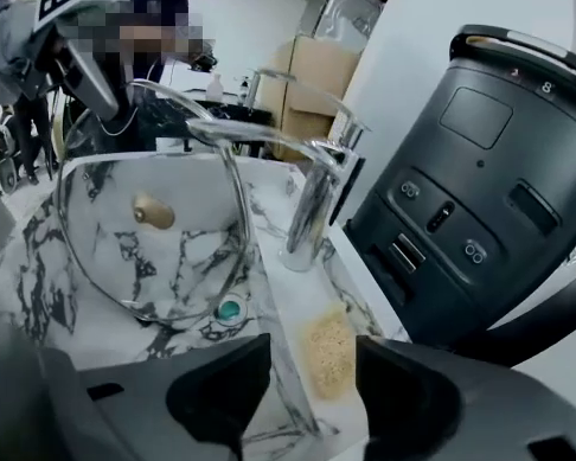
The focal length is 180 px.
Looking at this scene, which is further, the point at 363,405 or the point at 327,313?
the point at 327,313

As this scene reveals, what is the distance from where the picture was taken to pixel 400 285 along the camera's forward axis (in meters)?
0.456

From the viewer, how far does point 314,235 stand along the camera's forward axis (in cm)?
19.3

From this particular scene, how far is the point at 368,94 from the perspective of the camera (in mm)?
512

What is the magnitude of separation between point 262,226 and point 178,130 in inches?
25.76

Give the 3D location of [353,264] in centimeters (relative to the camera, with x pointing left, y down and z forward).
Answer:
(-8.0, 4.1, 20.5)

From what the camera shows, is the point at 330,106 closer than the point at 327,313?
No

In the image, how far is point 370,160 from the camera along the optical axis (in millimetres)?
707

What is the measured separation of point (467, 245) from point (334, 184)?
39.8 centimetres

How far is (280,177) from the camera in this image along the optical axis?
37.6cm

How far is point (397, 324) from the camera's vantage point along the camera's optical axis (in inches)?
5.93

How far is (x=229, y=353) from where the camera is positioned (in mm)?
62

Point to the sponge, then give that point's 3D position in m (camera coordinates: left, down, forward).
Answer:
[326, 352], at (-0.037, 0.123, 0.154)

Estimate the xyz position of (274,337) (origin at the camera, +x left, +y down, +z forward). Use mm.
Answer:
(19, 128, 194)

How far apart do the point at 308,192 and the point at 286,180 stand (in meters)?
0.206

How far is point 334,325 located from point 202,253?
30.5 cm

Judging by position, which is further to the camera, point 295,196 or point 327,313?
point 295,196

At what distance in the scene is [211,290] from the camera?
1.006ft
